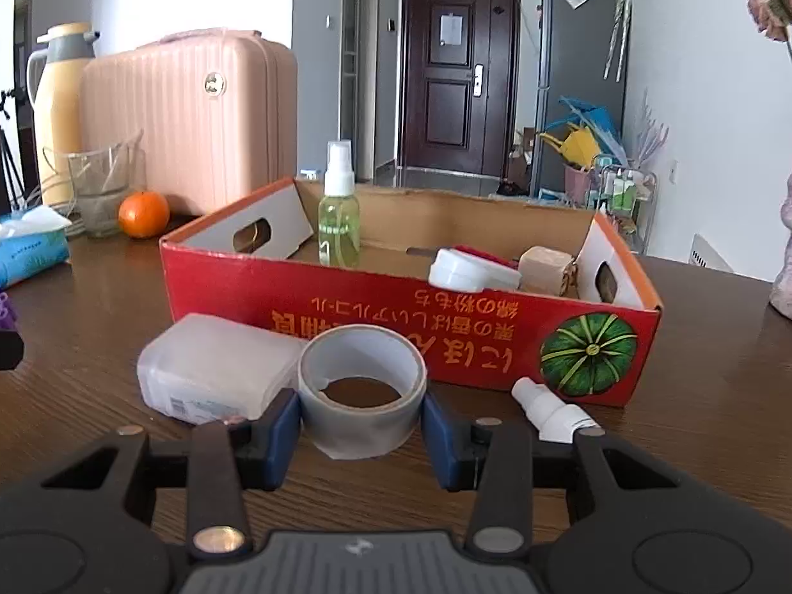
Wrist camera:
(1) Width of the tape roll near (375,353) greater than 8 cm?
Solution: No.
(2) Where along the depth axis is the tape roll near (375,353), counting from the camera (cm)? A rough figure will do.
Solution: About 16 cm.
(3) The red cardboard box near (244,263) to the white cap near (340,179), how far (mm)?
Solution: About 103 mm.
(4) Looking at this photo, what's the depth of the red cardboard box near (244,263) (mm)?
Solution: About 293 mm.
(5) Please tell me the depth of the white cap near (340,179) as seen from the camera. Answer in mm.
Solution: About 349 mm.
